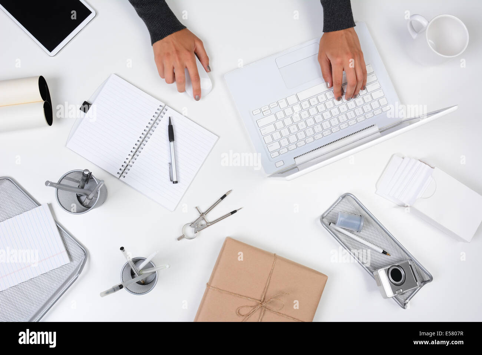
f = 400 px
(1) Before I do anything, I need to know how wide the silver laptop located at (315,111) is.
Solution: 26.7 cm
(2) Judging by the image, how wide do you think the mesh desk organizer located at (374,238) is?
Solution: 9.1 cm
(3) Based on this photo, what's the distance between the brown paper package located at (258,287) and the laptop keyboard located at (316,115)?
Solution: 37.2 cm
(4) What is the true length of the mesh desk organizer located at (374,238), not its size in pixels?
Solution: 25.8 cm
